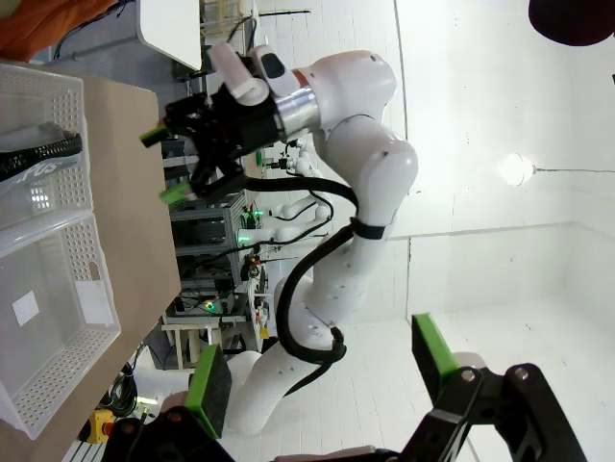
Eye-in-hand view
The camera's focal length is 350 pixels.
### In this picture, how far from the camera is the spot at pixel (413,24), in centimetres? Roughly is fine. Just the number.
326

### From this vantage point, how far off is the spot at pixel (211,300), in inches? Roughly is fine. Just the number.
97

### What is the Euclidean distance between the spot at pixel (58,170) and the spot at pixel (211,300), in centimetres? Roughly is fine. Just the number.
213

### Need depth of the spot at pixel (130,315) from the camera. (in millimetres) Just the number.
701

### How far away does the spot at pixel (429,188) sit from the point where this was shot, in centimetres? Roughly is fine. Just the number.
382

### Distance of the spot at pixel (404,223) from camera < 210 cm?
Nope.

